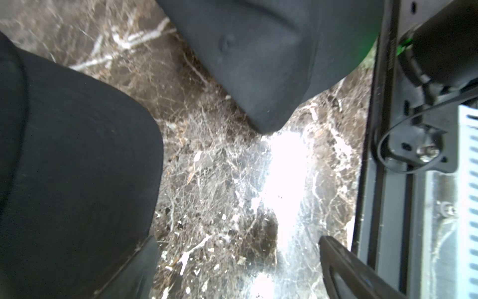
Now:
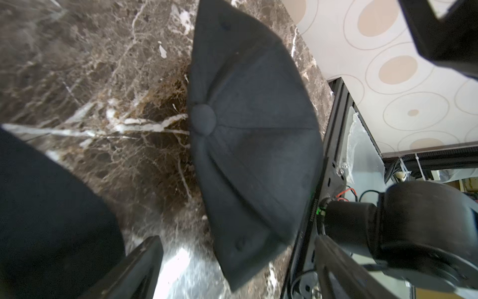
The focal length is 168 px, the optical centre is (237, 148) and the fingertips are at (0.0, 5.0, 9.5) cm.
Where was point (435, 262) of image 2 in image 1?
out of view
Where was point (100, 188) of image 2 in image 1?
[130, 93]
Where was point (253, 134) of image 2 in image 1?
out of view
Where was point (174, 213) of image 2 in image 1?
[196, 99]
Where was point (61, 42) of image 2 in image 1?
[68, 3]
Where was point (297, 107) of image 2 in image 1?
out of view
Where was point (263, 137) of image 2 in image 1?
out of view
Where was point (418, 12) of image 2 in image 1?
out of view
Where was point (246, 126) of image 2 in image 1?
out of view
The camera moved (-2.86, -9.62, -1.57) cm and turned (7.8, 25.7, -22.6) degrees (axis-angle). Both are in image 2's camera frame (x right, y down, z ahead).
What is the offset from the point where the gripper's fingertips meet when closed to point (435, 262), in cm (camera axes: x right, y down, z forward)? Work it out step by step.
In image 1: out of view, so can't triangulate
Depth by eye ≈ 14.3 cm
Right of the camera ≈ 17.0 cm
Down from the camera ≈ 9.1 cm
From the fingertips = (right, down, depth) − fingertips = (17.0, 9.1, 14.3) − (0.0, 5.0, 9.5) = (17.0, 4.1, 4.8) cm
If I closed now, would that point be between the fingertips? no
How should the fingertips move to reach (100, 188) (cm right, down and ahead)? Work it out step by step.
In image 1: (130, 93)
Lens distortion: small
With the camera's turn undone = (130, 93) rotated by (-7.8, -25.7, 22.6) degrees = (33, 27)
Disparity in y = 27 − 188 = -161 px
Pixels from centre = 27 − 148 = -121 px
Depth = (focal length × move down − pixels from centre × move ahead) ÷ disparity = (168 × (-9.62) − (-121) × (-1.57)) ÷ (-161) = (-1616.16 − 189.97) ÷ (-161) = -1806.13 ÷ (-161) = 11.2 cm
Right of the camera ≈ -9.1 cm
Down from the camera ≈ 2.5 cm
From the fingertips = (right, down, depth) − fingertips = (-9.1, 2.5, 11.2) − (0.0, 5.0, 9.5) = (-9.1, -2.5, 1.7) cm
If I closed now, would that point be between the fingertips? no
